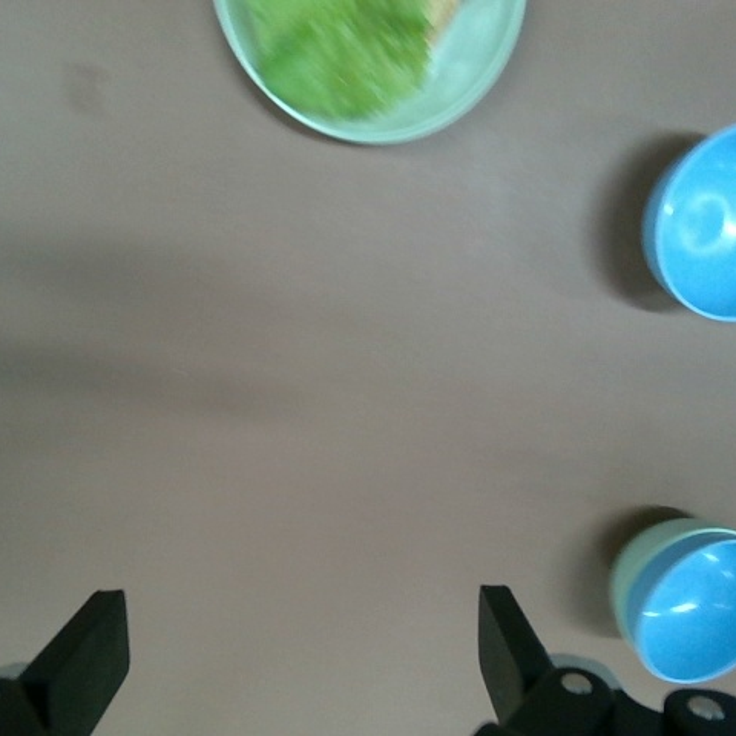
(1) how far do the fingers have to go forward to get to the pale mint-green bowl at pixel (640, 568)
Measure in cm.
Solution: 30.6 centimetres
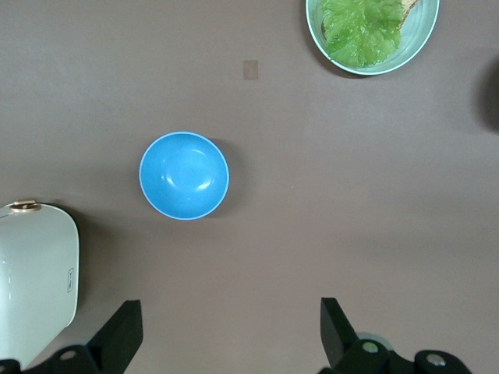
(2) how far do the fingers have to go forward to get to the white board at pixel (36, 293)
Measure in cm.
Solution: 24.7 centimetres
